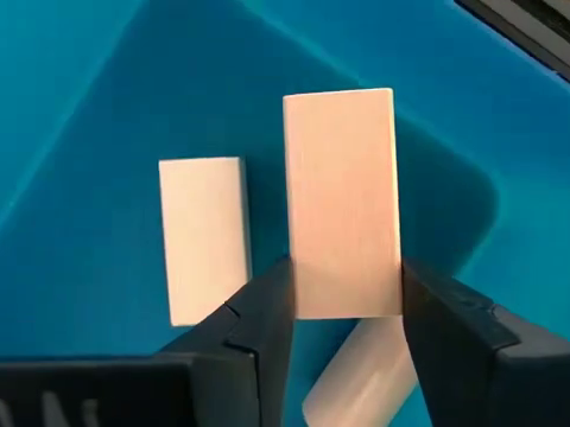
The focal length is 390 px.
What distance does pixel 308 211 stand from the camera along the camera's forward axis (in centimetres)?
10.2

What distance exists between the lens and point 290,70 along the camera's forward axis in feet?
0.51

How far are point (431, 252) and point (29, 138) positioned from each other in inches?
6.48

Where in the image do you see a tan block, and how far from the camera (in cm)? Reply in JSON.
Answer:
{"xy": [339, 178], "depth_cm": 10.2}

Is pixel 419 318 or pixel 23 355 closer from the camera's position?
pixel 419 318

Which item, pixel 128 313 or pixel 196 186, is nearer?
pixel 196 186

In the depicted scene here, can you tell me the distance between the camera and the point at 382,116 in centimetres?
10.1

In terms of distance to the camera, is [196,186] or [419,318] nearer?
[419,318]

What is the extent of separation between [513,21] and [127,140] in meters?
0.16

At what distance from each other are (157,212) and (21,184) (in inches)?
2.16

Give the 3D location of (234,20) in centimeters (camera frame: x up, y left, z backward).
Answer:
(7.8, 2.0, -15.6)

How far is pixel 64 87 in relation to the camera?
156 millimetres

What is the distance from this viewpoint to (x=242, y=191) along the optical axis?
14.5 centimetres

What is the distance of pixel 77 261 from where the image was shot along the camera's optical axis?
16.8 cm

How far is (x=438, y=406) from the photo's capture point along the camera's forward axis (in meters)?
0.08

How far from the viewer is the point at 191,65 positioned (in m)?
0.16

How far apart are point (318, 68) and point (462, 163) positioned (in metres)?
0.07

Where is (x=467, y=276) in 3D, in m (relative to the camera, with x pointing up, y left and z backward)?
(-0.026, -0.074, -0.151)
